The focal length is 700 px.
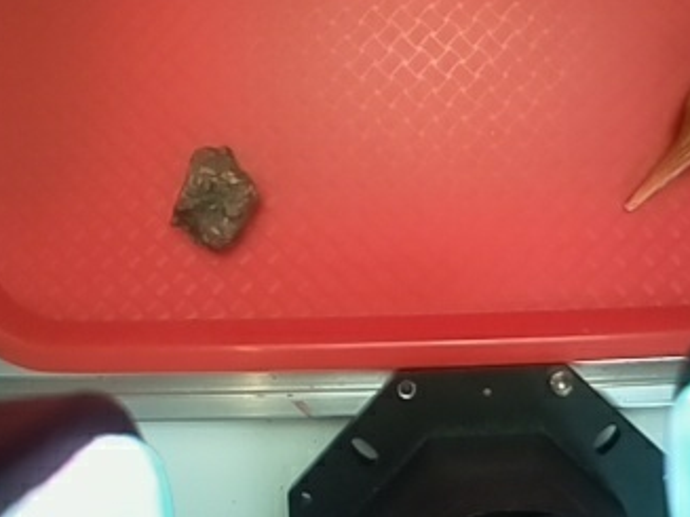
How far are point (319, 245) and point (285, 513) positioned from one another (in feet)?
0.355

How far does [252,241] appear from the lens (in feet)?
0.941

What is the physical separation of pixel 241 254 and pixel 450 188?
3.47 inches

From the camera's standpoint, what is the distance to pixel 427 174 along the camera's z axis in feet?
0.914

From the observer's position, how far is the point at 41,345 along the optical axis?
0.284 m

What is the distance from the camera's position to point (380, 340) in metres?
0.271

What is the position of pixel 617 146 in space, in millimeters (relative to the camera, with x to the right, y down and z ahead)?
(110, -45, 270)

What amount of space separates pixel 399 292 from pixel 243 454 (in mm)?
90

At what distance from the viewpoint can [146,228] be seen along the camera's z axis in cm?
29.1

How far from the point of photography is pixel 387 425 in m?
0.266

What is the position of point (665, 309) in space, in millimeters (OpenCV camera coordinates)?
(128, 21, 269)

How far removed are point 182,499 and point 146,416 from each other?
0.036 metres

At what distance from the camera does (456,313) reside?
0.280m

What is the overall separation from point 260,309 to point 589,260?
0.439 ft

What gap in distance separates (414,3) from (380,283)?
0.115 metres

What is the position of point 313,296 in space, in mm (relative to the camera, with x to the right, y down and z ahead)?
(-13, 15, 286)

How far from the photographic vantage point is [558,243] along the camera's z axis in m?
0.274

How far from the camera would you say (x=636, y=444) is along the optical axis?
258mm
